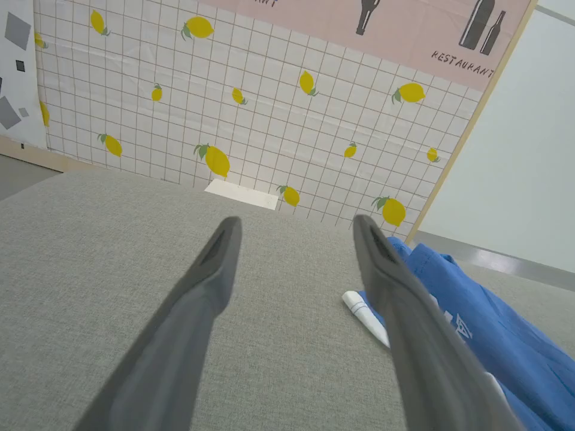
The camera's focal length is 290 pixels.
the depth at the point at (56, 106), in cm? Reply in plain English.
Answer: Maybe 86.6 centimetres.
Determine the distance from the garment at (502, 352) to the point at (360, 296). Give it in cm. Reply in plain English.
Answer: My estimate is 12.5 centimetres.
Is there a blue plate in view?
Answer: no
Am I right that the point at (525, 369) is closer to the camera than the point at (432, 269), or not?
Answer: yes
